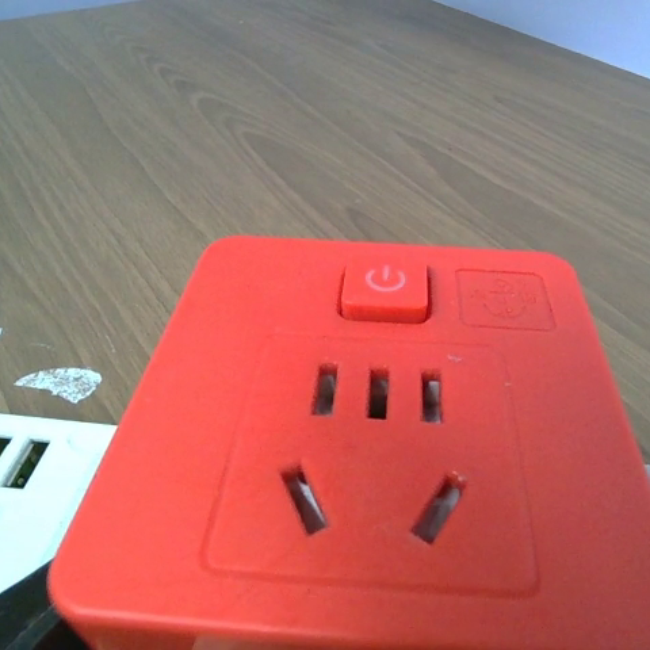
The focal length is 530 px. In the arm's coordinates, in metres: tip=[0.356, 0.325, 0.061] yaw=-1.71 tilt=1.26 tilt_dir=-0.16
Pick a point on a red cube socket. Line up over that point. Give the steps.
Red cube socket: at (374, 450)
Going straight down, the gripper lands at: (365, 509)
Offset right in the image ~ -0.001 m
Offset up in the image ~ -0.013 m (as if seen from straight overhead; perspective puts the point's pixel above the landing spot)
Image right, in the arm's axes = (cos(yaw), sin(yaw)) = (cos(-1.71), sin(-1.71)) = (-0.139, -0.990)
Image up, in the arm's axes = (-sin(yaw), cos(yaw)) = (0.990, -0.139)
Move = offset right * image right + offset up * image up = -0.001 * (-0.139, -0.990) + (-0.013) * (0.990, -0.139) = (-0.013, 0.003) m
New position = tip + move = (0.356, 0.325) + (-0.013, 0.003) = (0.343, 0.328) m
Length of the move = sqrt((-0.013)**2 + 0.003**2) = 0.013 m
Lined up already (within 0.02 m)? 0.013 < 0.02, so yes
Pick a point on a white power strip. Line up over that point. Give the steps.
White power strip: at (10, 477)
Going straight down, the gripper lands at: (365, 509)
Offset right in the image ~ -0.078 m
Offset up in the image ~ 0.015 m
Image right, in the arm's axes = (cos(yaw), sin(yaw)) = (cos(-1.71), sin(-1.71)) = (-0.139, -0.990)
Image up, in the arm's axes = (-sin(yaw), cos(yaw)) = (0.990, -0.139)
Move = offset right * image right + offset up * image up = -0.078 * (-0.139, -0.990) + 0.015 * (0.990, -0.139) = (0.026, 0.075) m
New position = tip + move = (0.356, 0.325) + (0.026, 0.075) = (0.382, 0.400) m
Length of the move = sqrt(0.026**2 + 0.075**2) = 0.079 m
Lined up already (within 0.02 m)? 0.079 >= 0.02, so no
